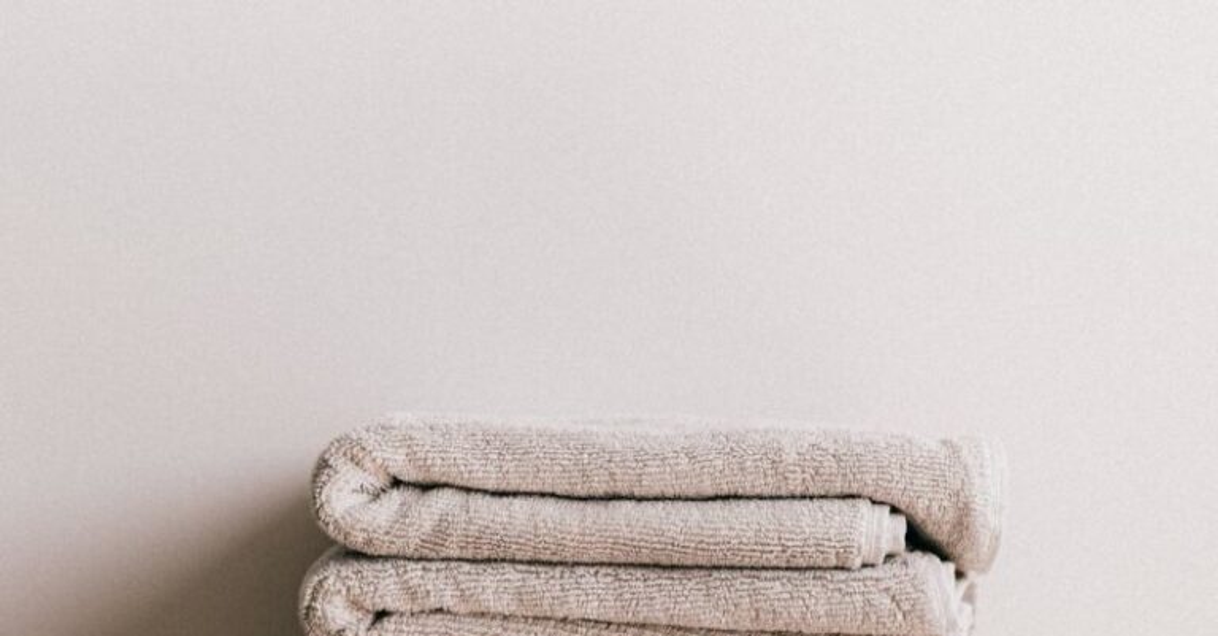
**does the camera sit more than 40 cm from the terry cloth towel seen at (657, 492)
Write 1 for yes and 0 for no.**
1

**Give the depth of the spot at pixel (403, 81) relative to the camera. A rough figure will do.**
roughly 112 cm

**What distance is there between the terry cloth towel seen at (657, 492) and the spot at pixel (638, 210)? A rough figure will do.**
roughly 25 cm

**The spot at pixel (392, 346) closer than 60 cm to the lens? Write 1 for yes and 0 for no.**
0

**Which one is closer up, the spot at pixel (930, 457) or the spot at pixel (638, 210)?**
the spot at pixel (930, 457)

